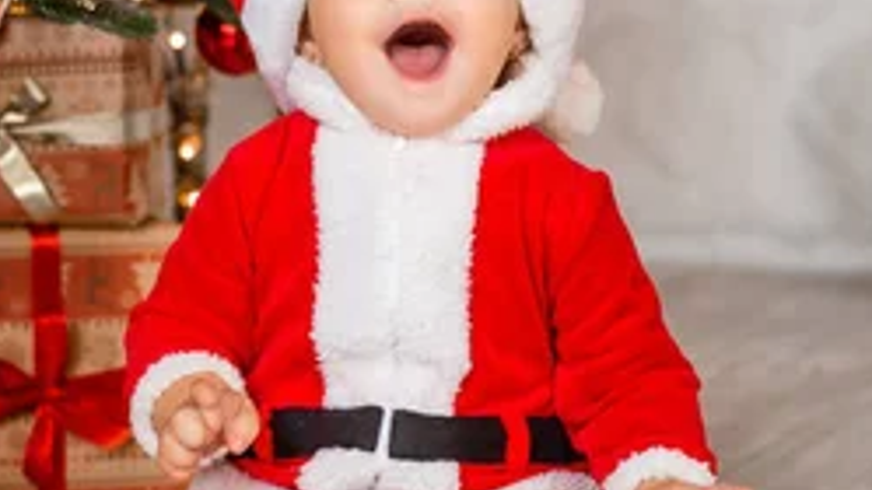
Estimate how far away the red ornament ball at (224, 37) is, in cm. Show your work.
Edge pixels: (207, 6), (238, 77)
Real span: about 7.6 cm
Apparent span = sqrt((238 - 207)^2 + (77 - 6)^2) = 77 px
Focal length: about 2430 px
Distance from the camera = focal length * real span / apparent span = 2430 * 7.6 / 77 = 239.8 cm
